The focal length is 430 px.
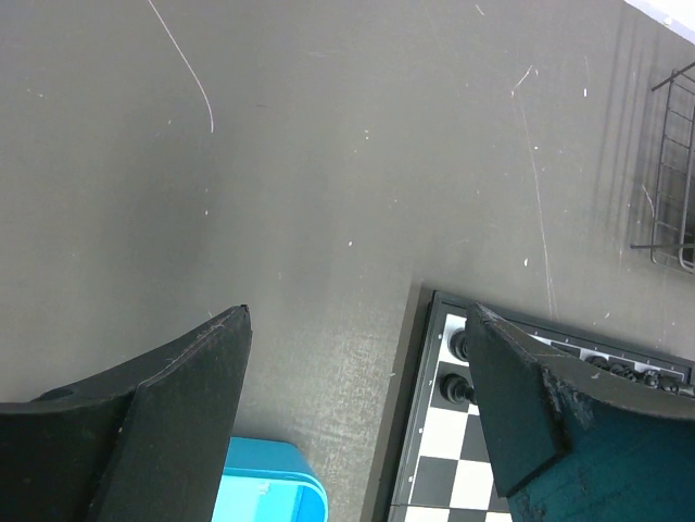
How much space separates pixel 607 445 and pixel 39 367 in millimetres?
293

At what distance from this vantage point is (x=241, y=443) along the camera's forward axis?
0.276 m

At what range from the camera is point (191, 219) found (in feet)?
0.925

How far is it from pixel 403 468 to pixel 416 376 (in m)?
0.066

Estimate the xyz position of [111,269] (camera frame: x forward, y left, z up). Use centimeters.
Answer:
(26.4, 15.2, -0.5)

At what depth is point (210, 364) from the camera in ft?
0.360

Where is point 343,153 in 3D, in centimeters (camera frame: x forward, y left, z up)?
(32.2, 0.7, 8.2)

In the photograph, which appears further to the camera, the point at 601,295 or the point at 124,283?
the point at 601,295

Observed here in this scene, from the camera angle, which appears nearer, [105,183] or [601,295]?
[105,183]

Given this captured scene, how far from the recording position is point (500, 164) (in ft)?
1.227

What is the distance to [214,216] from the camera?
28.7 centimetres

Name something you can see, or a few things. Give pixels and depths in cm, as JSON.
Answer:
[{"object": "dark table", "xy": [326, 163], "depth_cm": 31.7}]

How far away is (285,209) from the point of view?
0.305 m

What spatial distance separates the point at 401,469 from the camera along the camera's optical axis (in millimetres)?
306

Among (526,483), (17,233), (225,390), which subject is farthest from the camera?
(17,233)

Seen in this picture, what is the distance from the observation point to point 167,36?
28.1 centimetres

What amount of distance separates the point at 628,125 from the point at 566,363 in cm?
44.9

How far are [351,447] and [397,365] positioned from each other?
70 mm
